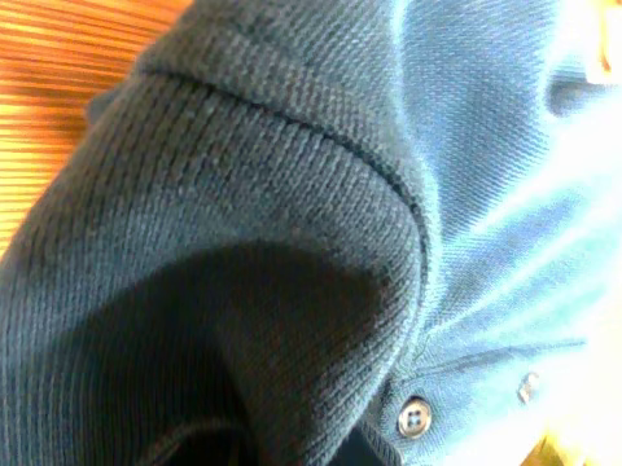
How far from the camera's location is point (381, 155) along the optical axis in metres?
0.08

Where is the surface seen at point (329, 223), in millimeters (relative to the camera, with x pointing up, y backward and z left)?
(2, -75, -3)

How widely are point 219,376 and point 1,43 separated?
3.15 inches

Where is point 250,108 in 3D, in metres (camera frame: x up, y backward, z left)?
(0.022, -0.073, 0.011)

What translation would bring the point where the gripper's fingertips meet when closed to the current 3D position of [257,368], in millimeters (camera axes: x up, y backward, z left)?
(11, 24, 1)

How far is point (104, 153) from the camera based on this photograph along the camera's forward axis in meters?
0.07

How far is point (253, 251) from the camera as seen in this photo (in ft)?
0.26

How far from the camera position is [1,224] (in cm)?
8.9

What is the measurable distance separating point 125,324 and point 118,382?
0.035 ft

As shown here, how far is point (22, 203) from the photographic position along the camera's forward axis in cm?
9.1

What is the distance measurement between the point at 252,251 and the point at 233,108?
0.03m

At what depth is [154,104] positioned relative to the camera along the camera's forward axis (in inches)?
2.82

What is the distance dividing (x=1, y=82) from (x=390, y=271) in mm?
88

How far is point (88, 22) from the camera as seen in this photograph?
3.58 inches

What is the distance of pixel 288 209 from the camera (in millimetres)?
76

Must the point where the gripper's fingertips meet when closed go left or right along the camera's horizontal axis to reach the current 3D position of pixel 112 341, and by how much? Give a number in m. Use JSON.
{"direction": "left", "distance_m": 0.028}

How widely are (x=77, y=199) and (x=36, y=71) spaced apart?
1.54 inches

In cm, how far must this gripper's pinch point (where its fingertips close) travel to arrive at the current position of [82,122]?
7.6

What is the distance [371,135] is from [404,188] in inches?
0.46

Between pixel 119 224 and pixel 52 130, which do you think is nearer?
pixel 119 224

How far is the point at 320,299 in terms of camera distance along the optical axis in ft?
0.24

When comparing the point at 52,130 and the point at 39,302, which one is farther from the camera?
the point at 52,130

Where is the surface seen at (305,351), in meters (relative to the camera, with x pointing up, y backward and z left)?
(-0.020, -0.070, 0.001)
